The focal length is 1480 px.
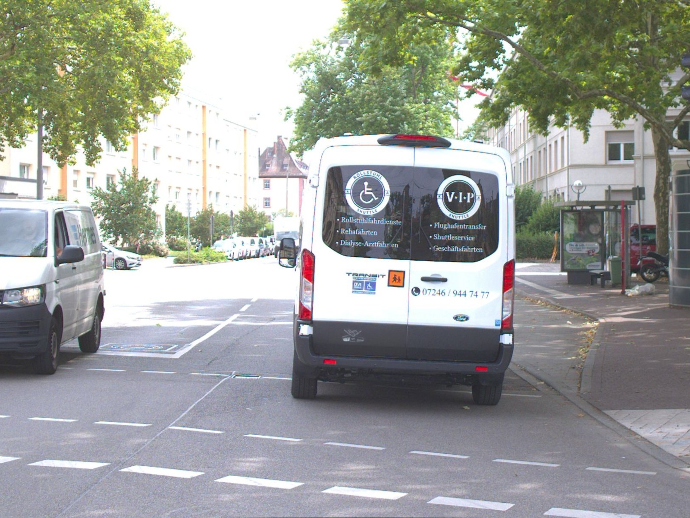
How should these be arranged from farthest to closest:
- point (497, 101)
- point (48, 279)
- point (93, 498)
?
1. point (497, 101)
2. point (48, 279)
3. point (93, 498)

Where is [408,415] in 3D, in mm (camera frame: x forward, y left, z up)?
(13311, -571, -1399)

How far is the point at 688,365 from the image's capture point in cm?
1734

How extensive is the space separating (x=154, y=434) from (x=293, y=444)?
109cm

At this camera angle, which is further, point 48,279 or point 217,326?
point 217,326

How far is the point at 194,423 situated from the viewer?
12.0 m

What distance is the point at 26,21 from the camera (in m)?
57.9

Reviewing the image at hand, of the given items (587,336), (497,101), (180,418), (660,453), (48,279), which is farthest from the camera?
(497,101)

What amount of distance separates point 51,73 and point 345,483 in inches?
1755

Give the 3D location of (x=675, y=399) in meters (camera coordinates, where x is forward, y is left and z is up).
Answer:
(14.62, -3.27, -1.38)

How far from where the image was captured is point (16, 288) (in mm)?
15870

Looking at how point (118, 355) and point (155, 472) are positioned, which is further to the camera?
point (118, 355)

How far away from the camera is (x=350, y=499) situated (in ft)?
28.8

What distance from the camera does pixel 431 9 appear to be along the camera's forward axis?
1434 inches

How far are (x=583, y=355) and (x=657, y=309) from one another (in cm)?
1081

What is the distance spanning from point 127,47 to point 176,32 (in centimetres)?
185

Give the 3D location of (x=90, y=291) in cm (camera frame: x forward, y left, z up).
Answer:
(1764, 304, -38)

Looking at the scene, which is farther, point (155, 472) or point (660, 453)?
point (660, 453)

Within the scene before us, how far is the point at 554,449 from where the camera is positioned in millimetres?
11485

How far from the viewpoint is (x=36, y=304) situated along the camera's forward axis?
15900mm

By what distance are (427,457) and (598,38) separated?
2186 cm

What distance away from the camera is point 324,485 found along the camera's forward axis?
9226 millimetres

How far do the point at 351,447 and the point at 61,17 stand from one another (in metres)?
42.6
